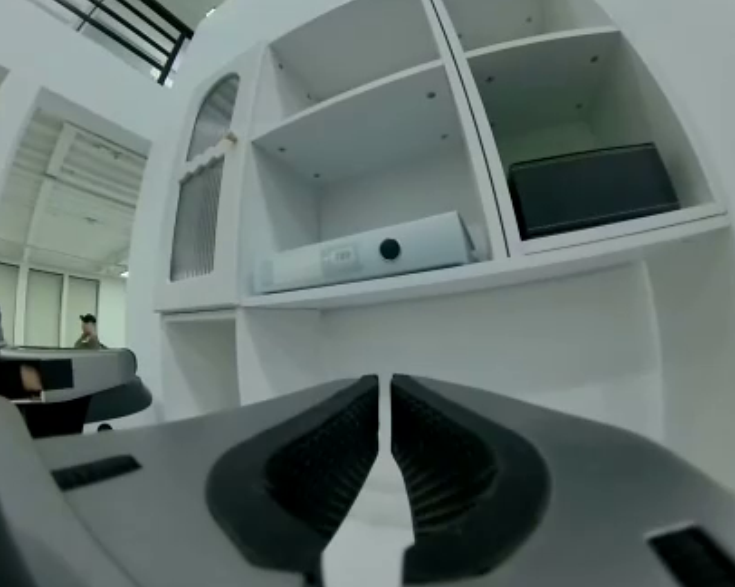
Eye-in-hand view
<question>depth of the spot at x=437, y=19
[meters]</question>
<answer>Its depth is about 0.317 m.</answer>
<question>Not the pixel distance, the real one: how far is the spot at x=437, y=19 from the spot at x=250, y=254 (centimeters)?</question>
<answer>The distance is about 53.4 cm.</answer>
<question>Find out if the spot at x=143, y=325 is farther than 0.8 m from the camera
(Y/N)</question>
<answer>Y.</answer>
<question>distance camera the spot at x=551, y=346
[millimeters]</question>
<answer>Roughly 454 mm from the viewpoint.</answer>
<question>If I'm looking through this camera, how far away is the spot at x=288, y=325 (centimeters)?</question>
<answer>Its depth is about 54.4 cm.</answer>
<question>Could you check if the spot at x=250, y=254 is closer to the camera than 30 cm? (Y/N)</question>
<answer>N.</answer>
